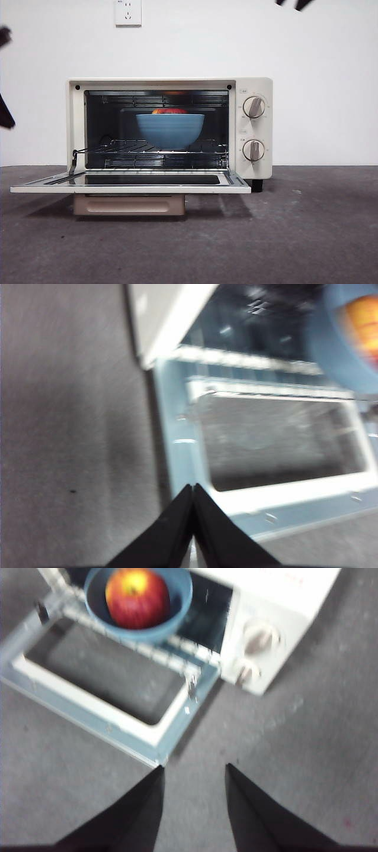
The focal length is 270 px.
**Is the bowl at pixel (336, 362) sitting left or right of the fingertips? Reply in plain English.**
The side of the gripper that the bowl at pixel (336, 362) is on is the right.

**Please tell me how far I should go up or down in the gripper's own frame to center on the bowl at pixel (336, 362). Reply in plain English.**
On the wrist cam picture, the bowl at pixel (336, 362) is away from where the fingers aim, vertically, by 3.6cm up.

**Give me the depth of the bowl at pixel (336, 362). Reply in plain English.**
The bowl at pixel (336, 362) lies at roughly 27.3cm from the camera.

